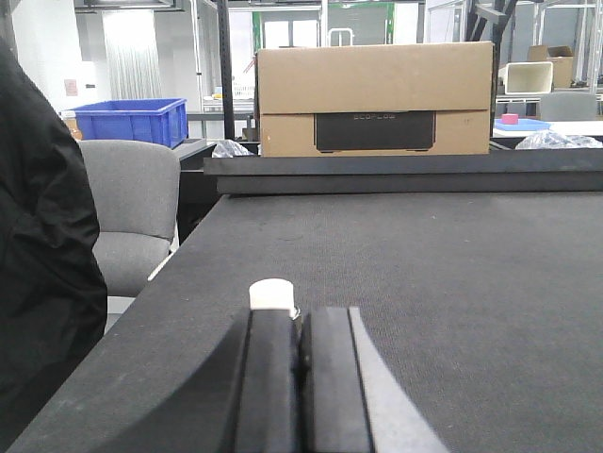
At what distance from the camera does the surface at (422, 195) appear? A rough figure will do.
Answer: Along the camera's viewing axis, the surface at (422, 195) is 93 cm out.
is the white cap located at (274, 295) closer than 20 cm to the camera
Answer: No
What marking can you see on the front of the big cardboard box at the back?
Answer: It has a black rectangular panel on its front with faint lettering along the top.
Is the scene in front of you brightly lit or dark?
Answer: Brightly lit
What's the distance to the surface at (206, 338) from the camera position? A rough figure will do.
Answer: In camera coordinates, the surface at (206, 338) has a depth of 45 cm.
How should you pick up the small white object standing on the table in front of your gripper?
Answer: Centre your fingers on either side of it and close them gently so it doesn't tip over.
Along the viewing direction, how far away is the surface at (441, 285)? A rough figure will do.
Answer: Relative to the camera, the surface at (441, 285) sits at a depth of 54 cm.
